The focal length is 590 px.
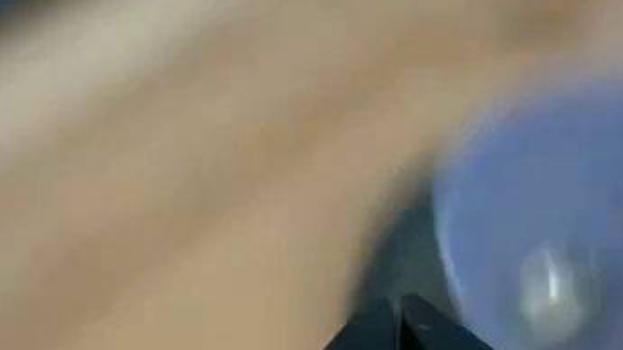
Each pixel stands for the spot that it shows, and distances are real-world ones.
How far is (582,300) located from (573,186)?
4.9 centimetres

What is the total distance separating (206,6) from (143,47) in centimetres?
5.2

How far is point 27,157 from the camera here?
332 millimetres

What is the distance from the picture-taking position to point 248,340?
26.0 centimetres

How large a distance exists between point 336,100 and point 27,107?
185mm

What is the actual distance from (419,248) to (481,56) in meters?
0.138

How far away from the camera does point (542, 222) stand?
0.818ft

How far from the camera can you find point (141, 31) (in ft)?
1.272

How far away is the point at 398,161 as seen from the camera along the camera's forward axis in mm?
310

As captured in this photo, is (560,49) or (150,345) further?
(560,49)

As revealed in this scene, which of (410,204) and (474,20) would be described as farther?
(474,20)

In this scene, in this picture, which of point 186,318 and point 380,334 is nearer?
point 380,334

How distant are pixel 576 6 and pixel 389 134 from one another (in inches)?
6.24

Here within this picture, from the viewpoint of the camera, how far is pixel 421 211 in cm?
29.1

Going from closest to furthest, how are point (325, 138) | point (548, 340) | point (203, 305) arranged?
point (548, 340)
point (203, 305)
point (325, 138)

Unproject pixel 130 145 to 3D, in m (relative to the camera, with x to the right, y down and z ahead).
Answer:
(-0.101, -0.016, 0.332)

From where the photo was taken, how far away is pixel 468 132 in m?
0.320

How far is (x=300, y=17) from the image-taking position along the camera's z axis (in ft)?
1.261

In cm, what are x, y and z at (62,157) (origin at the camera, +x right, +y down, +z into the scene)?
(-13.9, -0.9, 33.0)

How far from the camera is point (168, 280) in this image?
280 millimetres

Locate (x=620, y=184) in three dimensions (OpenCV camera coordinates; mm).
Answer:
(136, 5, 254)

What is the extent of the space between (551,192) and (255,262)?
0.139 meters

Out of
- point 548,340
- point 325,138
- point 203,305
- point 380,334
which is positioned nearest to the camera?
point 380,334
